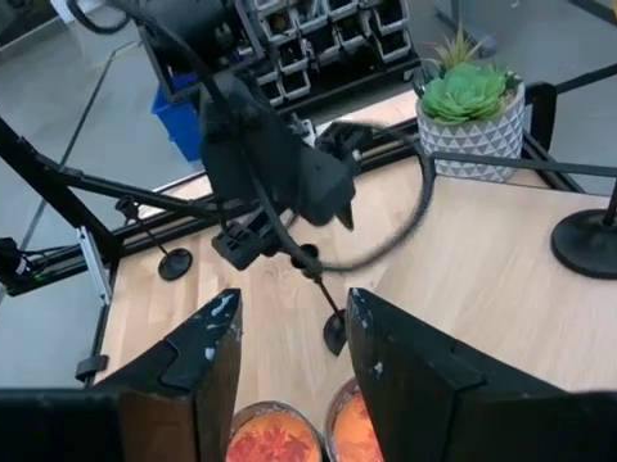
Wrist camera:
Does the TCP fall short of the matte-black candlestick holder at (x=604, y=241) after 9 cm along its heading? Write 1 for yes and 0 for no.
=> 1
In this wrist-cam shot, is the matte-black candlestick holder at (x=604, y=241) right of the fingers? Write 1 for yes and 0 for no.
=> 1
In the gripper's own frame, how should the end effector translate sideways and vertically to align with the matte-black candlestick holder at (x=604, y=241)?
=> right by 27.4 cm and down by 6.6 cm
